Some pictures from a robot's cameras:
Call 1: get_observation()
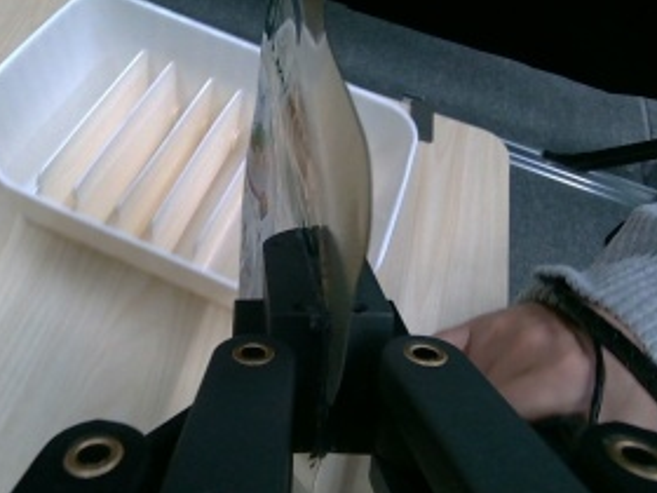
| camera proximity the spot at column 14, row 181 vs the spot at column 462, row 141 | spot at column 14, row 181 |
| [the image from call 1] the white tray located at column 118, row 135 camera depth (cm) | 30 |
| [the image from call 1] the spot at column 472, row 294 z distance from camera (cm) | 39 |
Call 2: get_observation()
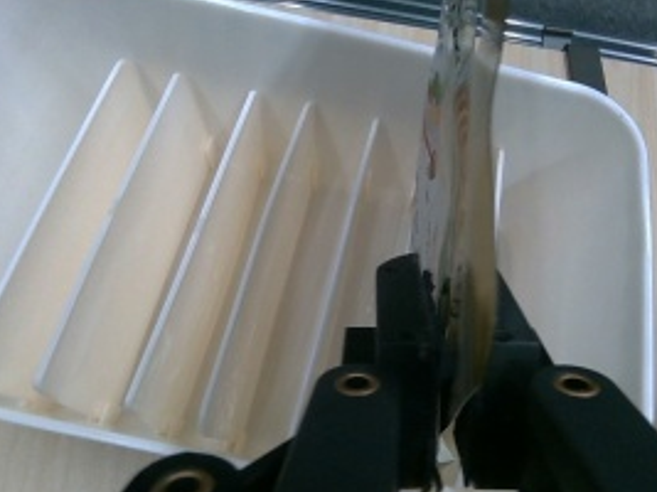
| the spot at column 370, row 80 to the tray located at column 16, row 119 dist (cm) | 14 |
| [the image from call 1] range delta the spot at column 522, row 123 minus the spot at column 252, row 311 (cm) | 147 |
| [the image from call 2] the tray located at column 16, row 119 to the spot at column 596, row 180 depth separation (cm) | 3 |
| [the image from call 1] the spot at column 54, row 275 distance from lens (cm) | 30 |
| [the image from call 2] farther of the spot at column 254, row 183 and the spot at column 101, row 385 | spot at column 254, row 183 |
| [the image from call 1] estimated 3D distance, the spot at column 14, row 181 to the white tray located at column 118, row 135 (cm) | 7 |
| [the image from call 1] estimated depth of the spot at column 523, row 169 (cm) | 145 |
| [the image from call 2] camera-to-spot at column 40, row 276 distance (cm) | 19 |
